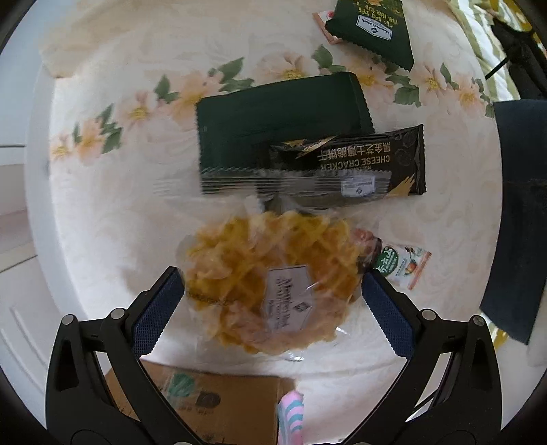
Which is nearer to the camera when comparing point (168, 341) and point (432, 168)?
point (432, 168)

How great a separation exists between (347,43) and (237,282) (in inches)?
6.30

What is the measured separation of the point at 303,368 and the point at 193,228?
148mm

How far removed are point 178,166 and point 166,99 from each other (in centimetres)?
4.8

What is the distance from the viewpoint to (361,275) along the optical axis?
100mm

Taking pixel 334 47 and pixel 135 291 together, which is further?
pixel 135 291

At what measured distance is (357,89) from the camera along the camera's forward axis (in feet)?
0.34

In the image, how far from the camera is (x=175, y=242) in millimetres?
130

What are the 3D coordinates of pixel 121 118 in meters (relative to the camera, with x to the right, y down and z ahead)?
(-0.112, -0.068, 0.116)

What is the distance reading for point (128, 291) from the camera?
0.460ft

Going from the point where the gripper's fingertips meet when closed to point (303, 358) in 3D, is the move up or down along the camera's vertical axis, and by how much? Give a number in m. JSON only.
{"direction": "down", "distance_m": 0.087}

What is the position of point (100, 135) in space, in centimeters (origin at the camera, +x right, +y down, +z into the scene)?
(-13.7, -6.0, 11.8)

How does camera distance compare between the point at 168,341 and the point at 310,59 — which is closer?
the point at 310,59

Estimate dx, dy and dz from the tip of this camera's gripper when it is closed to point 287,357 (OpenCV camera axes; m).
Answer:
(0.012, 0.081, 0.007)

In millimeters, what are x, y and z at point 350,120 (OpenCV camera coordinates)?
(45, -52, 108)

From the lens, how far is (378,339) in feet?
0.44

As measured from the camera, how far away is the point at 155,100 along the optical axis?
114 mm

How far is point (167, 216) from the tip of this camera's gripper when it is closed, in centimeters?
7.5

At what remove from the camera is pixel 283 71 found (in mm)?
107

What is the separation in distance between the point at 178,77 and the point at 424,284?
0.23 metres

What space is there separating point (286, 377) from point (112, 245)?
0.18 meters

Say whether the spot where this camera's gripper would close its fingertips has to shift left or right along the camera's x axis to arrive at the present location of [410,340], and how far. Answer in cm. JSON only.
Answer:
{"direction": "right", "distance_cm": 5.0}

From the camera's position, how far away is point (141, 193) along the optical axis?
0.12 metres

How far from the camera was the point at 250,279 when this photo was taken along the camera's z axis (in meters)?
0.09
